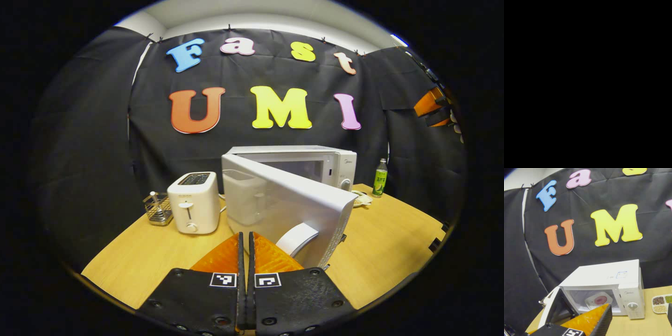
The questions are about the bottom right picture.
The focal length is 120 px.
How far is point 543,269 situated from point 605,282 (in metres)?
0.944

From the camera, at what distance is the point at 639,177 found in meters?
0.610

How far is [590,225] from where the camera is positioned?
84.5 centimetres

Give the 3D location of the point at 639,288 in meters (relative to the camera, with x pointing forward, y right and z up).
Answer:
(0.390, 0.198, -0.168)

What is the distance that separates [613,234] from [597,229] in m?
0.127

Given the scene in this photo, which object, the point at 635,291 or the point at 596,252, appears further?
the point at 596,252

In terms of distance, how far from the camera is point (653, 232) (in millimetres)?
664

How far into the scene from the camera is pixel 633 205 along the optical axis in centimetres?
68.8

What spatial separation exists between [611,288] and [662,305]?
314 mm

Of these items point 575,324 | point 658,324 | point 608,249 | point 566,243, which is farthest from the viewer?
point 566,243

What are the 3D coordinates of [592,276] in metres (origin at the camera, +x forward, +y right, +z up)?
(0.601, 0.018, -0.148)

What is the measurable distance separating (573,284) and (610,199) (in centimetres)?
67.5

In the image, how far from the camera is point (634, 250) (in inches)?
29.77

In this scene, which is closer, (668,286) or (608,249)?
(668,286)

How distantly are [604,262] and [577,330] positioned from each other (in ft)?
2.661

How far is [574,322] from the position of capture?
10.1 centimetres

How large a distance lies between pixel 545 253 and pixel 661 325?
1.166 meters

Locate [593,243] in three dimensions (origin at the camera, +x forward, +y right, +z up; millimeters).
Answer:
(871, 38, 77)

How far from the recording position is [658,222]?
0.631 m

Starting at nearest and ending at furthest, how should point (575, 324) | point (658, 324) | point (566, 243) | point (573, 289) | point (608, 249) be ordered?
point (575, 324) < point (658, 324) < point (573, 289) < point (608, 249) < point (566, 243)

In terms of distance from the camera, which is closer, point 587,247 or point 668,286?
point 668,286

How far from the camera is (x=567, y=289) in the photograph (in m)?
0.580

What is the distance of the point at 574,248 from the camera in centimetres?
95.5
